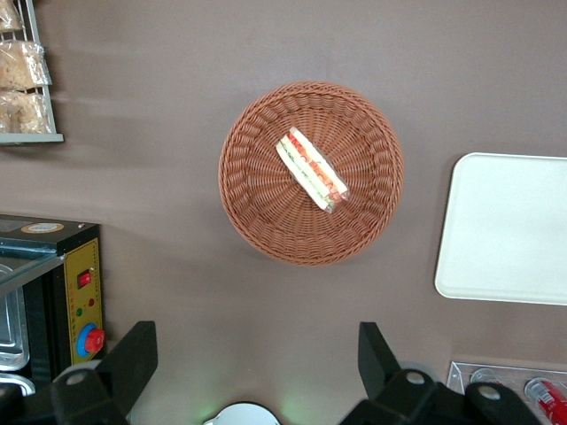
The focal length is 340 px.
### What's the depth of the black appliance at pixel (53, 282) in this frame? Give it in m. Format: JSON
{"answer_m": 0.528}

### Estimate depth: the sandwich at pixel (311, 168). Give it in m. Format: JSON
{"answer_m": 0.506}

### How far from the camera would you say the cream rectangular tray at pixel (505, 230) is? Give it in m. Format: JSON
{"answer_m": 0.607}

